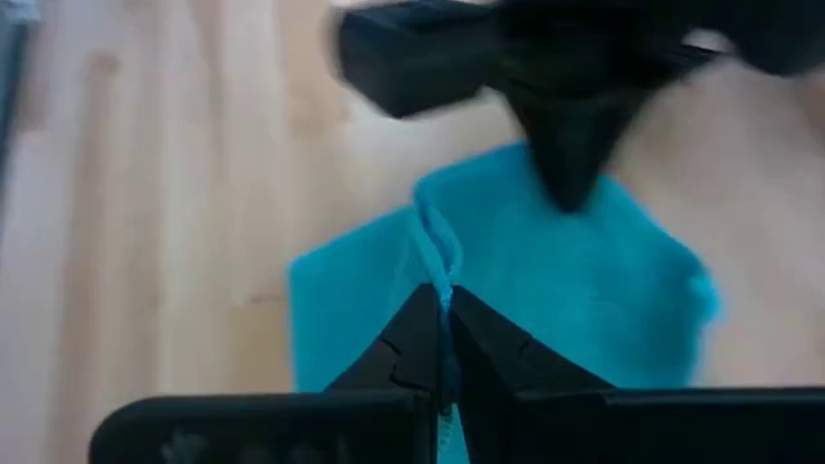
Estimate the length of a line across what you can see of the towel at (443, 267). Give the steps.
Actual size ≈ 19.7 cm
Edge pixels: (290, 269), (701, 264)
Apparent size = sqrt((701 - 290)^2 + (269 - 264)^2) = 411 px
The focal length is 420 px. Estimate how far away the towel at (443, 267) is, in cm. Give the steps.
Distance from the camera = focal length * actual size / apparent size = 420 * 19.7 / 411 = 20.1 cm
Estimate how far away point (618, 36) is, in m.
0.133
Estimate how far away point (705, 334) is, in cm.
17.5
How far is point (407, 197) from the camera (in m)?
0.230
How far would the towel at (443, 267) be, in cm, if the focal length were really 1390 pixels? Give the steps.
Distance from the camera = focal length * actual size / apparent size = 1390 * 19.7 / 411 = 66.6 cm
